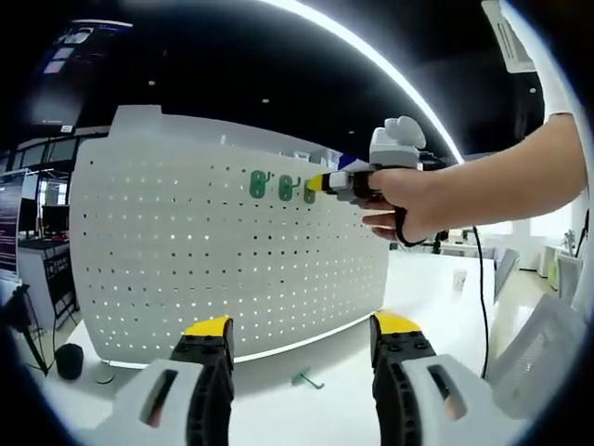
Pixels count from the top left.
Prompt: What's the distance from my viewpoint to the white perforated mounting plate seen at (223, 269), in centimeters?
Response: 27.7 cm

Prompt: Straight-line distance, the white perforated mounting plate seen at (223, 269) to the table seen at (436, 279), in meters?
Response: 0.995 m

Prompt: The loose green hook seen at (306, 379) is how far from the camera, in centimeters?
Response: 25.1 cm

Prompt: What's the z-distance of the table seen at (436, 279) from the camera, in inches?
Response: 31.6 in

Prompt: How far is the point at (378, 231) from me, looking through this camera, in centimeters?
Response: 27.7 cm

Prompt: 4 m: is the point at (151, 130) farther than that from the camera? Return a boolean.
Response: false

